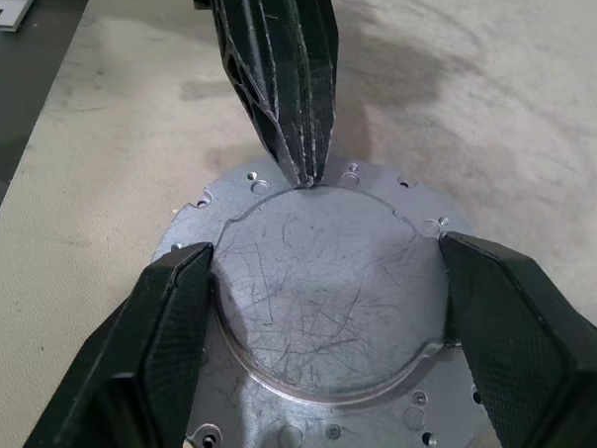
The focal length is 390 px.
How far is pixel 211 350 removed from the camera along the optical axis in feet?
0.294

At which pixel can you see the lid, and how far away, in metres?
[327,305], 0.094 metres

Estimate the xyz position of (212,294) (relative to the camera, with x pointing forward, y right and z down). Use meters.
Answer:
(0.098, -0.022, 0.018)

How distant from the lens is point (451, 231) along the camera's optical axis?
0.107m

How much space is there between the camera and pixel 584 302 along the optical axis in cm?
13.6

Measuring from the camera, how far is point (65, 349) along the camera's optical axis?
11.2cm

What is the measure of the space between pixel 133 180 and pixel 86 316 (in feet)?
0.179

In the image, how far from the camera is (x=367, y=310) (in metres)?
0.094

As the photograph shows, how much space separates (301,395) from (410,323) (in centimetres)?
3.0

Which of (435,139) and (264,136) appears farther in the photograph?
(435,139)

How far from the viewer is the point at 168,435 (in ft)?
0.217

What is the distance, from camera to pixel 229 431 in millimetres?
81

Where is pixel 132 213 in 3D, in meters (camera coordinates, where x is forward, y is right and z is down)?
(0.140, -0.060, -0.004)

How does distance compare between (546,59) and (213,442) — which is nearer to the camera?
(213,442)

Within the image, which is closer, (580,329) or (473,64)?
(580,329)

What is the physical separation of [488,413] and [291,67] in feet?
0.306

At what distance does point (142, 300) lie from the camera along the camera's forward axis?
0.071 metres

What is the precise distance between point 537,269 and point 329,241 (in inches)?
1.88
